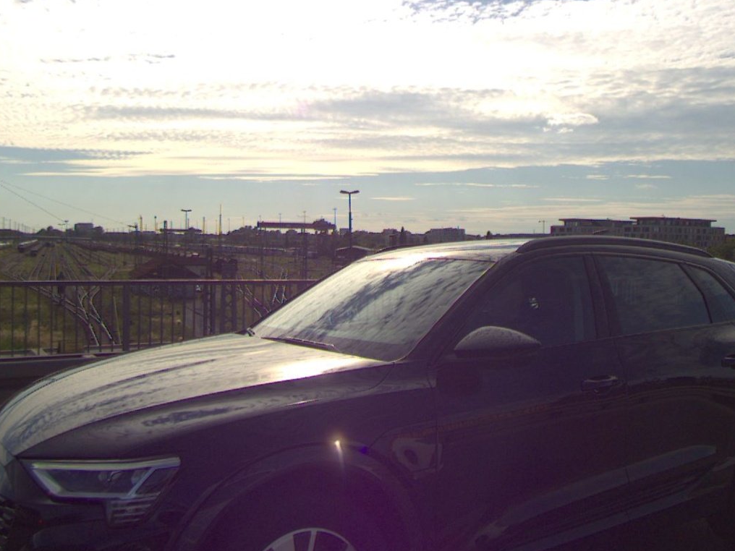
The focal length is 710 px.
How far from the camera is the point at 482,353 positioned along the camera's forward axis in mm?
2710

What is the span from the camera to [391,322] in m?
4.66

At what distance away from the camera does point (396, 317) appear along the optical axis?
4.61 metres

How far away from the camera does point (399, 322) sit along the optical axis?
455 centimetres

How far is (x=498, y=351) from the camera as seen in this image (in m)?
2.68

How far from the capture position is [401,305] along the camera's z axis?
461 centimetres

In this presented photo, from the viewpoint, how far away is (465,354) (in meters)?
2.71
